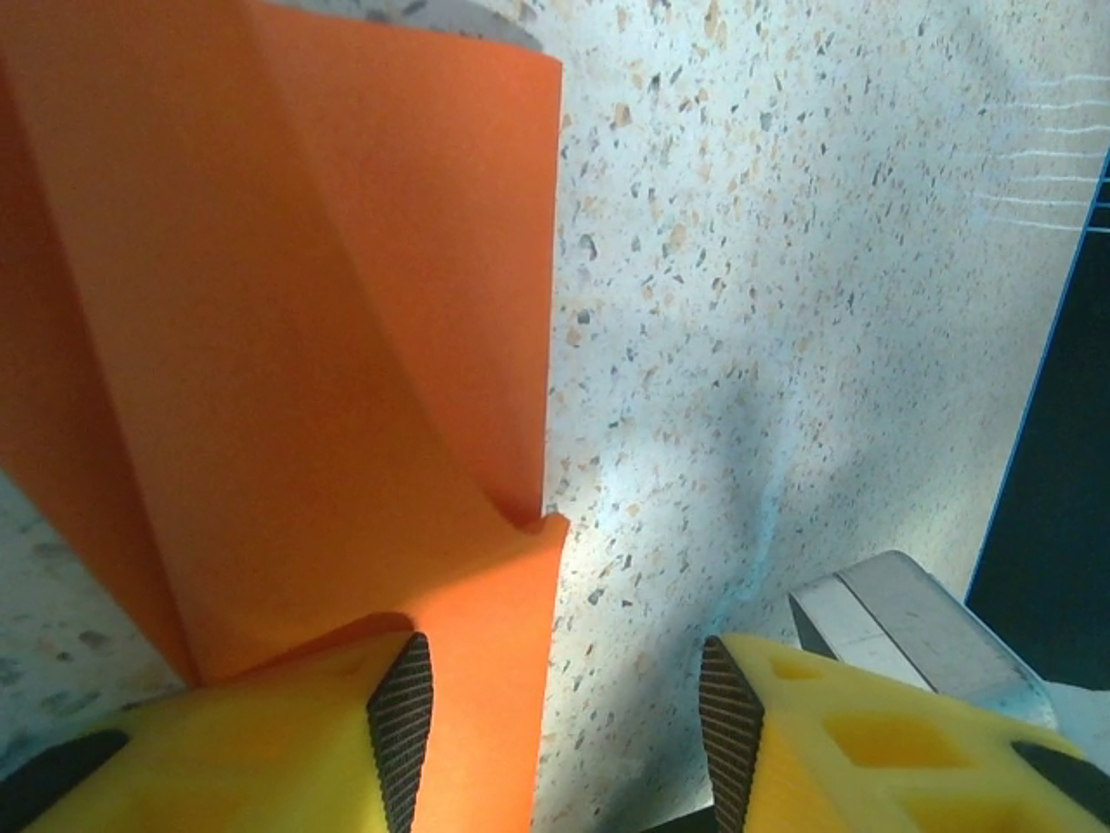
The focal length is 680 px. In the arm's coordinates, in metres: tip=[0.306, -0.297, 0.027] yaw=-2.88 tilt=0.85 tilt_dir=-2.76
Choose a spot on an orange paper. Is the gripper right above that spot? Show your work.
Orange paper: pixel (302, 203)
Where the gripper would land: (486, 614)
Error right in the picture ≈ -0.021 m
Error up in the picture ≈ 0.061 m
Picture right, in the arm's axes = (cos(yaw), sin(yaw)) = (cos(-2.88), sin(-2.88)) = (-0.966, -0.259)
Picture up, in the arm's axes = (-sin(yaw), cos(yaw)) = (0.259, -0.966)
Move = error right × picture right + error up × picture up = -0.021 × (-0.966, -0.259) + 0.061 × (0.259, -0.966) = (0.036, -0.053) m
Target = tip + move = (0.306, -0.297) + (0.036, -0.053) = (0.342, -0.350) m
Distance to move = √(0.036² + (-0.053)²) = 0.064 m
Lined up (within 0.02 m)? 0.064 ≥ 0.02, so no
